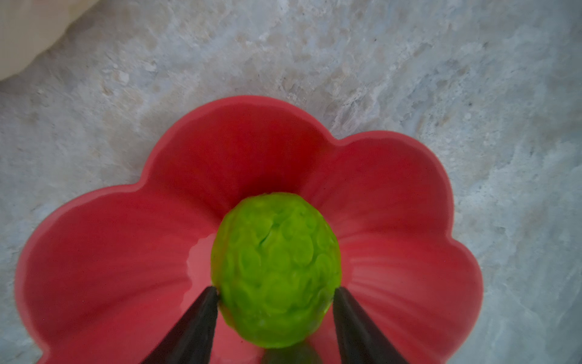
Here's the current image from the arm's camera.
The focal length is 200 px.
Which horizontal and vertical shift centers the end effector on the red plate located at x=94, y=252? No need to be exact. Answer in a sentence.
=> Centering the claw on the red plate located at x=94, y=252 means moving it 0.09 m to the left and 0.01 m up.
How far from the camera would you say the bumpy green citrus located at x=276, y=267 is? No need to be exact. Answer in a sentence.
=> The bumpy green citrus located at x=276, y=267 is at a depth of 0.09 m.
